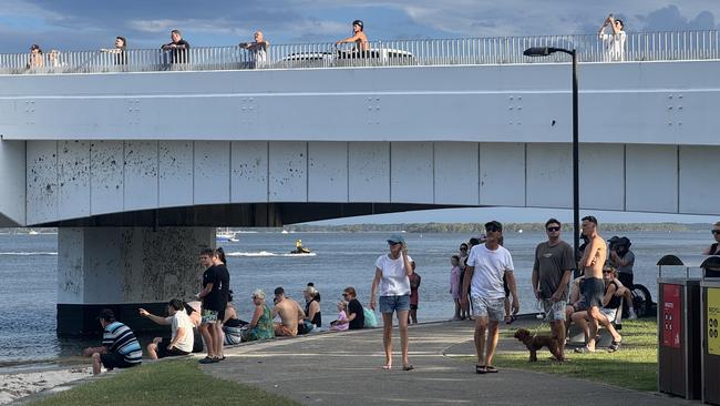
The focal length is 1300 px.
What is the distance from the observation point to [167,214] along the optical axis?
37938 mm

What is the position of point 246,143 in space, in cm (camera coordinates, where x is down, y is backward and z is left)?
(-139, -3041, 266)

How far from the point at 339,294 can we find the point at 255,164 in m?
34.4

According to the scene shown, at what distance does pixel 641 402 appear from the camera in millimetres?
12570

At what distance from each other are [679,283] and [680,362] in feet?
2.51

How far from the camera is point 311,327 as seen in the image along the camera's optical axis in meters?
25.2

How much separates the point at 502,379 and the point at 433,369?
1561 millimetres

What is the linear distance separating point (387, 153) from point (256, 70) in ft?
11.8

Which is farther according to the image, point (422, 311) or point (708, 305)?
point (422, 311)

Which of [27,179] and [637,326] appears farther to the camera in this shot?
[27,179]

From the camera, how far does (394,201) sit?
29047 mm

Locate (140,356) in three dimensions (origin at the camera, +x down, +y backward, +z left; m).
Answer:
(2.20, -18.55, 3.15)

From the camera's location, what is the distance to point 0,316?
48.7 metres

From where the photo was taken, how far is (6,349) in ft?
112

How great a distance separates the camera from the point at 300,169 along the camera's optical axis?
1181 inches

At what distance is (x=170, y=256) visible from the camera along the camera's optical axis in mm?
38625

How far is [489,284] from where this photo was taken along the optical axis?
49.5ft

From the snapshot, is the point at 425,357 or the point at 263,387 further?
the point at 425,357

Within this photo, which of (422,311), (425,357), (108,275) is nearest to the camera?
(425,357)

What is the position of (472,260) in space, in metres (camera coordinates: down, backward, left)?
(0.67, -15.25, -1.32)

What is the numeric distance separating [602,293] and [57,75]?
19039mm

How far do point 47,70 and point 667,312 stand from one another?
23136mm

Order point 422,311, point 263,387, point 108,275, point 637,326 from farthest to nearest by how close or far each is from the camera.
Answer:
1. point 422,311
2. point 108,275
3. point 637,326
4. point 263,387
